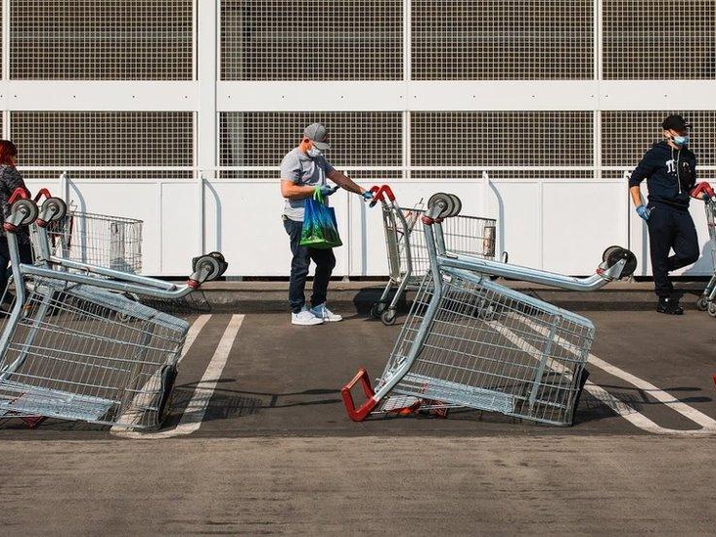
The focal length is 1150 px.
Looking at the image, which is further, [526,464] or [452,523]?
[526,464]

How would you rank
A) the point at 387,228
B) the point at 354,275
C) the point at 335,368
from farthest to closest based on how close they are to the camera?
the point at 354,275, the point at 387,228, the point at 335,368

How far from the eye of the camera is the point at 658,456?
5.35m

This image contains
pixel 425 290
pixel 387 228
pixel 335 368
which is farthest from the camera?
pixel 387 228

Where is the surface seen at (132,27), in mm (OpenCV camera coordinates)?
(-2978, -3182, 15283)

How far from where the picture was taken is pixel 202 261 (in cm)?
570

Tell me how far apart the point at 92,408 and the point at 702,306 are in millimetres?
7649

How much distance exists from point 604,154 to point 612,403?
905 cm

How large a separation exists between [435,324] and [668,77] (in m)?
10.2

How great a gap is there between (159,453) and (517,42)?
10.9 m

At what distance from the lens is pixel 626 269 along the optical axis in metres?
5.57

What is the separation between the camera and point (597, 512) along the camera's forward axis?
14.6 ft

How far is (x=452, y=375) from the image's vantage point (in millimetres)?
6483

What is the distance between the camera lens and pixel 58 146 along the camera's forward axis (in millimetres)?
15261

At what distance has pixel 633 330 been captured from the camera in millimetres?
10444

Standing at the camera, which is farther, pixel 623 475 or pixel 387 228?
pixel 387 228

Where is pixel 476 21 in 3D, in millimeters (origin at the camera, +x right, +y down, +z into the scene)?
(1581, -3293, 15190)

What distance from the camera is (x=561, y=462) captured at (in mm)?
5263

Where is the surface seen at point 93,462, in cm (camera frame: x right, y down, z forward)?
(-122, 89, 533)

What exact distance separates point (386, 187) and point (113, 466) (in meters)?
4.75

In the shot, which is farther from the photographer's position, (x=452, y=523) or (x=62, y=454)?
(x=62, y=454)

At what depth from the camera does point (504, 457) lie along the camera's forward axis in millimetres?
5367

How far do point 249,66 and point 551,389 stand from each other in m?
9.91
